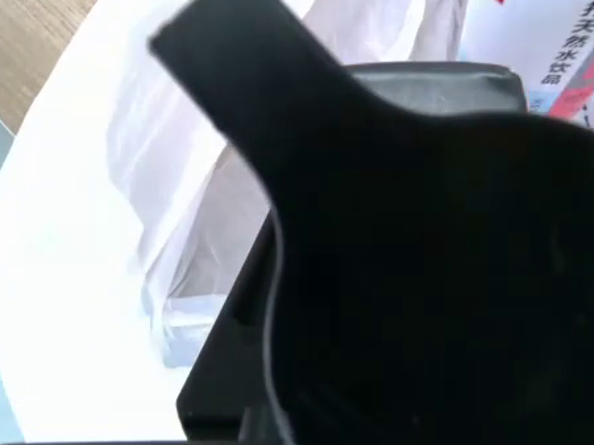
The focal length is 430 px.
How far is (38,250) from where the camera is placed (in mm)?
162

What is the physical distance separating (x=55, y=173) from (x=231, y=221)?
0.293 ft

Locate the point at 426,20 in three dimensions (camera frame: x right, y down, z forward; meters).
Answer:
(0.071, -0.110, 0.226)

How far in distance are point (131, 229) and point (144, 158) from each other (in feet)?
0.105

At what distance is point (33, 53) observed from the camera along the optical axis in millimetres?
311

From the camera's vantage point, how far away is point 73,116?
0.155m

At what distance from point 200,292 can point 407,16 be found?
0.183 meters

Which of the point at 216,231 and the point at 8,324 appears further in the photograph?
the point at 216,231

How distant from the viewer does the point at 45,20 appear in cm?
31.7

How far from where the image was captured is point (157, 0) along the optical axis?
0.158 metres

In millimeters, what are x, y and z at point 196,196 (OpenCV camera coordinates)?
(-49, -13, 220)

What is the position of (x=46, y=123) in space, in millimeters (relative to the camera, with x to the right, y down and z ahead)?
(-84, -34, 153)

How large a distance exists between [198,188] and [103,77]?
2.84 inches

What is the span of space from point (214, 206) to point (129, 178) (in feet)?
0.172

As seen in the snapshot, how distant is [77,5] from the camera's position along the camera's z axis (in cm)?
31.4

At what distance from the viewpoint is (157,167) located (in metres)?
0.193

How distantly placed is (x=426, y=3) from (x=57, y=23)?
0.831 feet

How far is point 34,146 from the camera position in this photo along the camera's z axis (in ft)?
0.497

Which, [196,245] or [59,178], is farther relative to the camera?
[196,245]

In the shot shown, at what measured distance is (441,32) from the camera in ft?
0.733
